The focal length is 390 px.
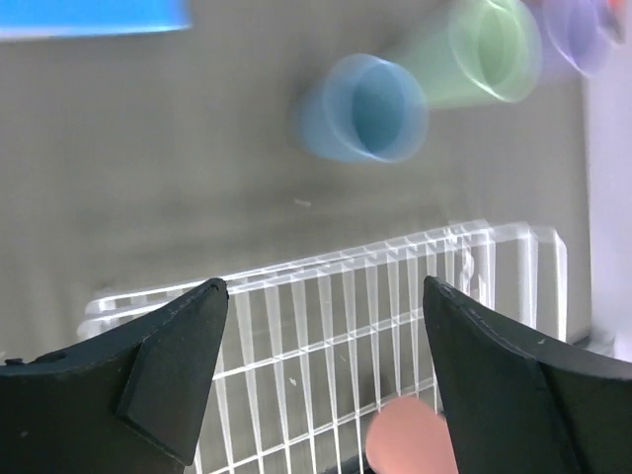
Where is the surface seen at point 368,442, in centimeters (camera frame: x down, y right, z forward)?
(20.6, 4.8, 38.4)

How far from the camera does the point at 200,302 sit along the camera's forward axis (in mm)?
121

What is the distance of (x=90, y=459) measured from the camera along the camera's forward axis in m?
0.070

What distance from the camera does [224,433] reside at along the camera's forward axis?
372mm

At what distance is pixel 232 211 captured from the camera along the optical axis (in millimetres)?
359

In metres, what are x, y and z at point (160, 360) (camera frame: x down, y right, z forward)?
(0.030, -0.039, 0.092)

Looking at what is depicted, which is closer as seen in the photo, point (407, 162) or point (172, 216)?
point (172, 216)

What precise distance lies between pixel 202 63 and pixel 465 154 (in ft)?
1.090

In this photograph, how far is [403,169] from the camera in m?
0.448

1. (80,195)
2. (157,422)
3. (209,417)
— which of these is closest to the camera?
(157,422)

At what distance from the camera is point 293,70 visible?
37.6cm

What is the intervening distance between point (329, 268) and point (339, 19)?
258 millimetres

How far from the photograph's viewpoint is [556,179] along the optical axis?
23.16 inches

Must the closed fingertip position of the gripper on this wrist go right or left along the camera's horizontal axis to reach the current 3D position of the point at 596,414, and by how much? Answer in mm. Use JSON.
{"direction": "right", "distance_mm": 37}

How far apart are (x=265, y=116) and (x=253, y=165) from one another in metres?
0.049

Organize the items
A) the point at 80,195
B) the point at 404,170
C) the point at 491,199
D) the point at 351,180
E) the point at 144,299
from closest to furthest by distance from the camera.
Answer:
the point at 80,195 < the point at 144,299 < the point at 351,180 < the point at 404,170 < the point at 491,199

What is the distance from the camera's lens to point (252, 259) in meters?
0.372

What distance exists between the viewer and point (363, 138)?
0.366 metres

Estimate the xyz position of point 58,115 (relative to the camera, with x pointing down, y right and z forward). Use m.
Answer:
(-0.093, -0.200, 0.291)

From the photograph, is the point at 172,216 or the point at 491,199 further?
the point at 491,199

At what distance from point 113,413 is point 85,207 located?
0.921 feet

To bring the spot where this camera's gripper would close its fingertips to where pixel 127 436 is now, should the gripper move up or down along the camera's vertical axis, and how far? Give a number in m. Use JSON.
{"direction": "down", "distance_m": 0.021}

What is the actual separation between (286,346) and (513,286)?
1.178 feet

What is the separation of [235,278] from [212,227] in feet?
0.175

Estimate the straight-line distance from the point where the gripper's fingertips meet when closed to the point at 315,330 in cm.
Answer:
27.3

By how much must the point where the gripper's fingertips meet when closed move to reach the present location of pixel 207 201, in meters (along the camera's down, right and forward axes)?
(-0.051, -0.103, 0.199)
